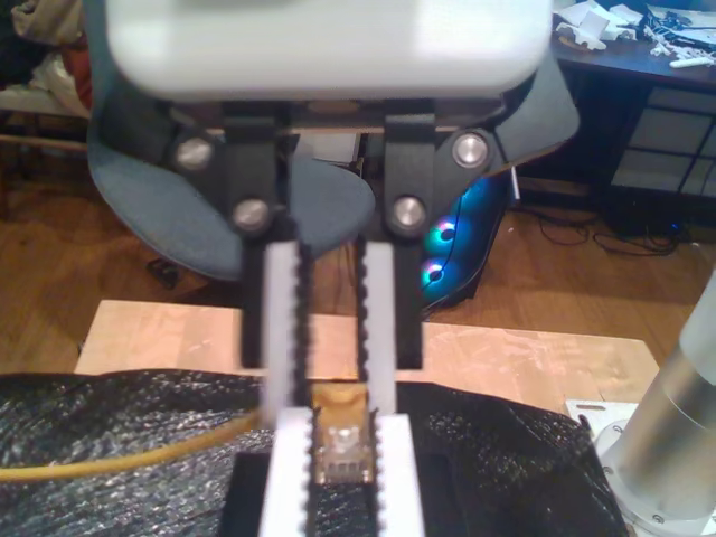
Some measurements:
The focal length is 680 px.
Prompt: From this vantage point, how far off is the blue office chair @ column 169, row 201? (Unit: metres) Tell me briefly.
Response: It's 1.45m away.

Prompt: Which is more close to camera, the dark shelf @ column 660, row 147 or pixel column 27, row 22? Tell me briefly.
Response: Pixel column 27, row 22, it seems.

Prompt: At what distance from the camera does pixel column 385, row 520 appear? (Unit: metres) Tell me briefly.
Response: I'd estimate 0.10m.

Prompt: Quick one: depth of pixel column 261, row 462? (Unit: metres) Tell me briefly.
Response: Somewhere near 0.49m.

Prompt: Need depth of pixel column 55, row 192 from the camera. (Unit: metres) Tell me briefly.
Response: 2.31m, roughly.

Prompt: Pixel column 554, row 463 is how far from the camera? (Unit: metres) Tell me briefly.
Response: 0.54m from the camera.

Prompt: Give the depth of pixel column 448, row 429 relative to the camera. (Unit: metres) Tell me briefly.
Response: I'd say 0.55m.

